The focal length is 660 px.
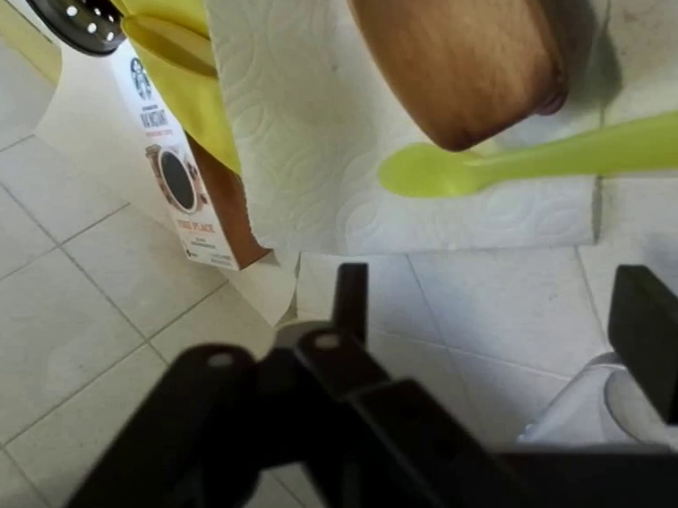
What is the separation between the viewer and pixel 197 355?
0.382 feet

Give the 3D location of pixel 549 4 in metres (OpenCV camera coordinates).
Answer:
(0.066, -0.078, 0.200)

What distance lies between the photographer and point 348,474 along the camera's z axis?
10.5 cm

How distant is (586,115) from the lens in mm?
224

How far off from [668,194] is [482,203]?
0.079 metres

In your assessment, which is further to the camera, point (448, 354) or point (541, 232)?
point (448, 354)

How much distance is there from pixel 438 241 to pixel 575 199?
0.255ft

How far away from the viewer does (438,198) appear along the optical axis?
0.946ft

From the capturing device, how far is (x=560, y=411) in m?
0.261

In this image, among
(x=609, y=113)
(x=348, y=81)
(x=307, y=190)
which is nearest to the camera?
(x=609, y=113)

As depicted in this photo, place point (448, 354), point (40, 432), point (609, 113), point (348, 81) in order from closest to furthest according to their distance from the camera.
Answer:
point (609, 113)
point (348, 81)
point (448, 354)
point (40, 432)

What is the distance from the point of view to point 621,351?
15.6cm

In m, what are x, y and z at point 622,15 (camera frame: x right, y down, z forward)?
(0.088, -0.074, 0.198)

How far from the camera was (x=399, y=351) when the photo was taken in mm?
413

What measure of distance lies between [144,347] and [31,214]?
5.87 inches

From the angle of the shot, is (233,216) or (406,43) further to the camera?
(233,216)

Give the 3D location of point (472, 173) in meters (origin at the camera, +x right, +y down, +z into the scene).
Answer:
(0.054, -0.033, 0.264)

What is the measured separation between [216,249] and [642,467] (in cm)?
38.8

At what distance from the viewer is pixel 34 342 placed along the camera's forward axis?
466 millimetres

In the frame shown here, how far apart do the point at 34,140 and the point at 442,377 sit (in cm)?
40.0

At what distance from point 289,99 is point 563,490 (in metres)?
0.232

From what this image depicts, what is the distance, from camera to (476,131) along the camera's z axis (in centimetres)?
22.5

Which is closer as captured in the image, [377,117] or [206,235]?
[377,117]
